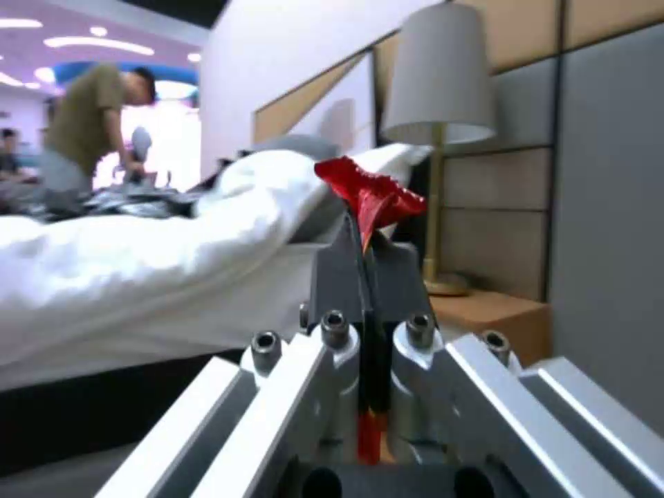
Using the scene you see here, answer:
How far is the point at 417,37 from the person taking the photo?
884 millimetres

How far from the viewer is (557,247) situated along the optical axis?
87.3 centimetres

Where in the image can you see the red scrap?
(369, 193)

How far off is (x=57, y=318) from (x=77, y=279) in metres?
0.060

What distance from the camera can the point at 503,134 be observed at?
984 mm

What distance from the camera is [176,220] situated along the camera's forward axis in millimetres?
775

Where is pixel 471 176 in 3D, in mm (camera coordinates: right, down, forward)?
(445, -180, 1079)

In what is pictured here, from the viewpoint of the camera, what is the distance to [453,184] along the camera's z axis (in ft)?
3.731

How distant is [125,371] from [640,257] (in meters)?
1.147

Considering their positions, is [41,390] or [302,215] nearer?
[41,390]

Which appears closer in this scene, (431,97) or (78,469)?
(78,469)

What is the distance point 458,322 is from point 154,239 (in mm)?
673

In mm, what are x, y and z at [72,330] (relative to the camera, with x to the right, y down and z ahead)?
(-491, 111, 632)

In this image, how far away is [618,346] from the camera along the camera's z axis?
776mm

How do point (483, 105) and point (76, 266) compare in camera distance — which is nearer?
point (76, 266)

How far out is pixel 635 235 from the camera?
74.6 cm

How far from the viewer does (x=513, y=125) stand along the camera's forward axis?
0.957 meters

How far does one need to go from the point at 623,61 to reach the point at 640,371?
0.521 m
